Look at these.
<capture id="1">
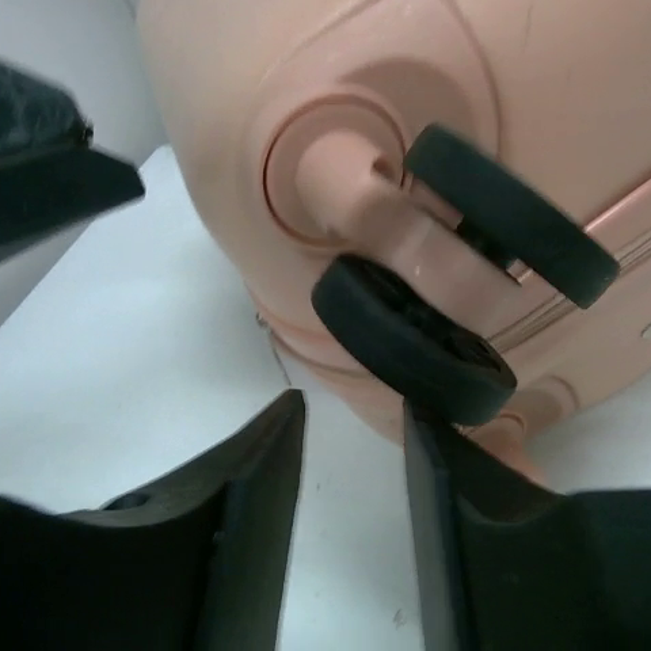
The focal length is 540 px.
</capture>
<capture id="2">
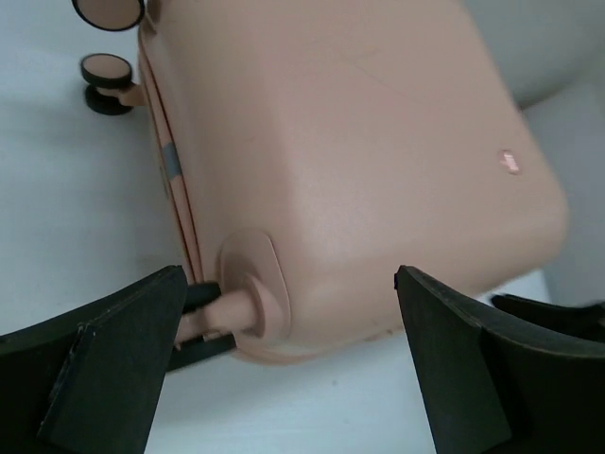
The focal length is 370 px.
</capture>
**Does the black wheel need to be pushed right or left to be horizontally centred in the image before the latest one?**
Left

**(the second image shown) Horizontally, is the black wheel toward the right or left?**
Left

